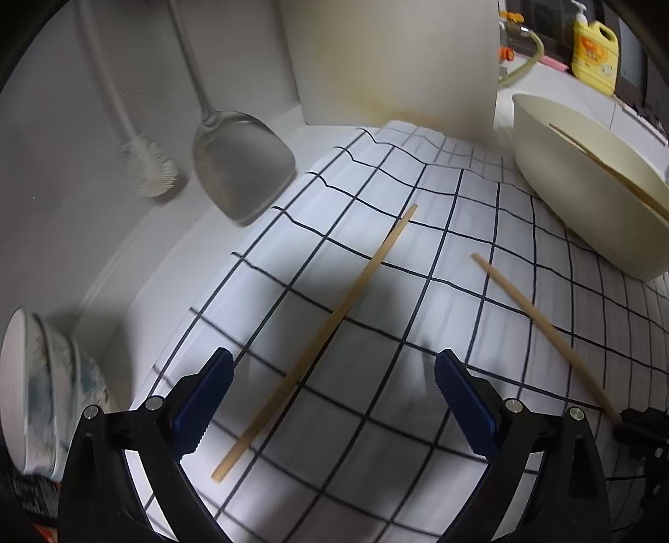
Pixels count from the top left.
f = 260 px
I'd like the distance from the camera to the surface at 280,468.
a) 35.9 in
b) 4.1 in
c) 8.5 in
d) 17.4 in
b) 4.1 in

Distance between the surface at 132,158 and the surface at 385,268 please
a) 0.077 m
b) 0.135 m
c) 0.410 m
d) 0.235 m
d) 0.235 m

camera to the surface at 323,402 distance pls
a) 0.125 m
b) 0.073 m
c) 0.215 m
a) 0.125 m

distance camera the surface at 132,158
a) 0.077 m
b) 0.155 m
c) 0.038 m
b) 0.155 m

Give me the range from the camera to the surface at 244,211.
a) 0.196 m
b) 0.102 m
a) 0.196 m

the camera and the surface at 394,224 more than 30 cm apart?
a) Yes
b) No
b) No

